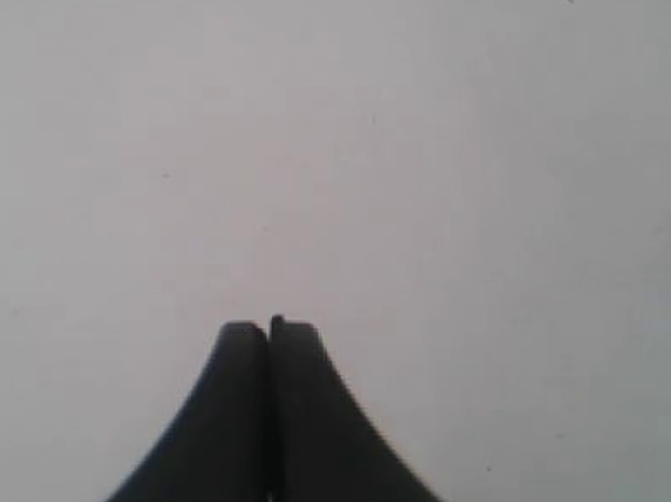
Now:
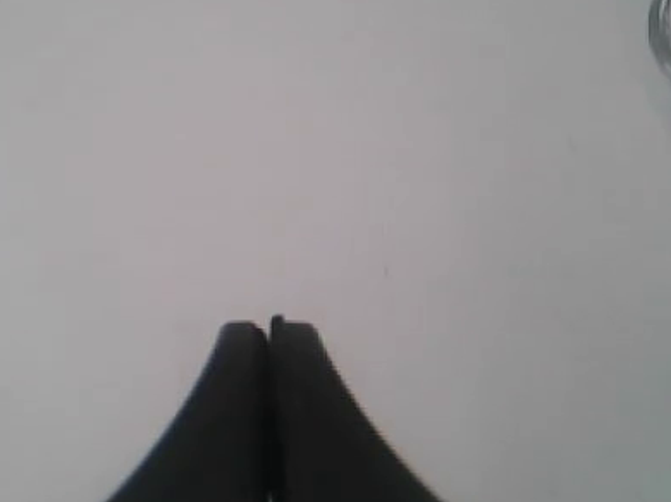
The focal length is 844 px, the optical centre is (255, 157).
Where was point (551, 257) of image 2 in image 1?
[547, 116]
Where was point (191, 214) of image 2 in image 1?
[178, 80]
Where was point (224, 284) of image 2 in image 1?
[213, 150]
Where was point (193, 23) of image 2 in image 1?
out of view
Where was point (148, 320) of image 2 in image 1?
[137, 186]
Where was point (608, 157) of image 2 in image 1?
[608, 15]
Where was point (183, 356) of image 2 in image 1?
[173, 220]
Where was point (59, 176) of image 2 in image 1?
[40, 44]
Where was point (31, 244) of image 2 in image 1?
[14, 114]
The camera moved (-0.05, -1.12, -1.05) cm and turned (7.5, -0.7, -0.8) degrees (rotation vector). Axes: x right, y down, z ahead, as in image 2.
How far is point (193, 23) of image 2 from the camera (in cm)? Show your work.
Match in image 1: out of view, so can't triangulate
Depth by eye ≈ 56.3 cm
